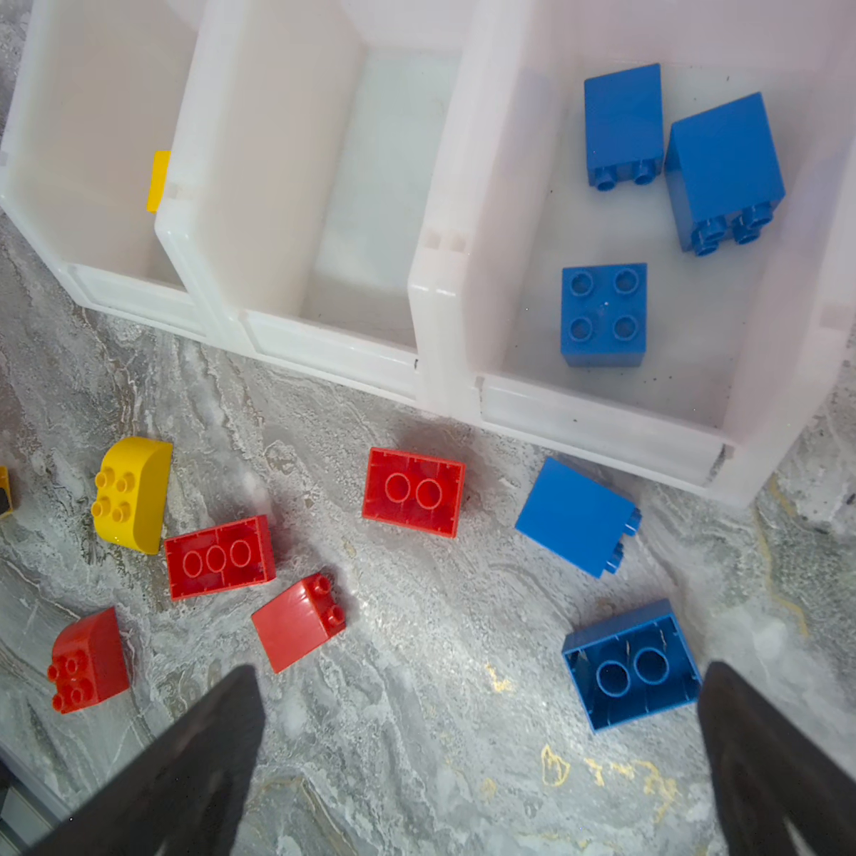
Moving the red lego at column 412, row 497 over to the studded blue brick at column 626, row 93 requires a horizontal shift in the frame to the right.
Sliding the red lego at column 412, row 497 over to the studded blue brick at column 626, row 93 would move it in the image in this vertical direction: up.
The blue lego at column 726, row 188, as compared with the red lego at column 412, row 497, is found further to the right in the image.
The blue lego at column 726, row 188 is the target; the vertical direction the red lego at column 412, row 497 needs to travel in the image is up.
